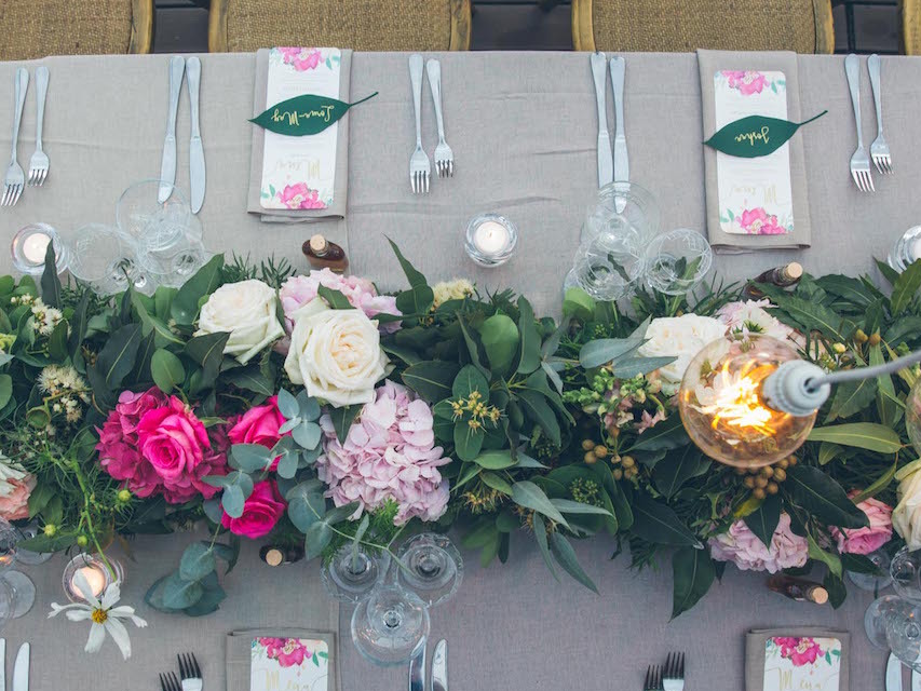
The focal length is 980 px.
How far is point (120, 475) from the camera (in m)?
1.102
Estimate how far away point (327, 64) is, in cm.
137.2
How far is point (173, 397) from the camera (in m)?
1.091
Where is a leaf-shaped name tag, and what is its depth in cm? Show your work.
Pixel: (306, 114)
Edge pixels: (252, 121), (378, 92)
Span in the image = √((378 − 252)² + (121 − 92)²) = 129 px
True span ≈ 17.8 cm
Distance = focal length × true span ÷ span in the image = 980 × 17.8 ÷ 129 = 135.2 cm
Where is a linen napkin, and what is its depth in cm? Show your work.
Pixel: (759, 179)
Edge pixels: (743, 53), (761, 249)
Span in the image = √((761 − 743)² + (249 − 53)²) = 197 px
True span ≈ 26.9 cm
Distance = focal length × true span ÷ span in the image = 980 × 26.9 ÷ 197 = 133.8 cm
